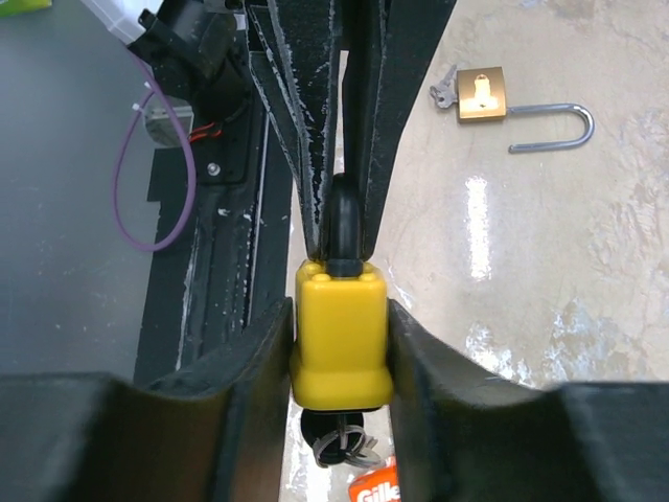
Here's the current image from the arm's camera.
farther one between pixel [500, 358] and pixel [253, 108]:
pixel [253, 108]
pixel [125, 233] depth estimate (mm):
448
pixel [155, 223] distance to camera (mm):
449
